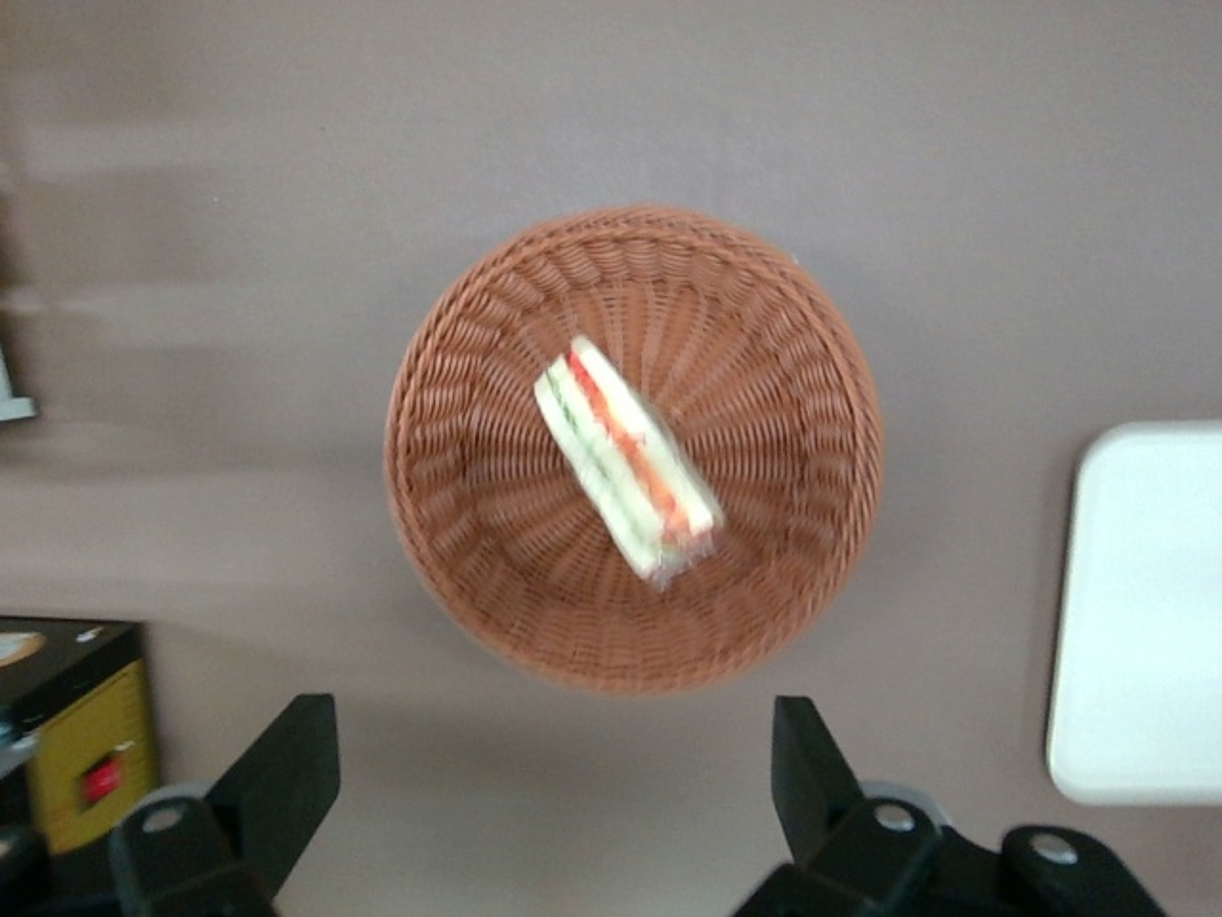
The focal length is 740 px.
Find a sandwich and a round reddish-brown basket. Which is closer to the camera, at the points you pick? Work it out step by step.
Sandwich: at (629, 461), depth ≈ 39.2 cm
Round reddish-brown basket: at (802, 383), depth ≈ 46.0 cm
Compare the depths: 39.2 < 46.0
Answer: sandwich
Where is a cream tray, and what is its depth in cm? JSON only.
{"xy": [1146, 612], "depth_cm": 50.3}
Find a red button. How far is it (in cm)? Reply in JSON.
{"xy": [102, 780], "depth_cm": 48.0}
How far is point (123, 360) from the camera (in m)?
0.49
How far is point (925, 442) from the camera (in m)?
0.49
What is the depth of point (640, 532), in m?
0.38
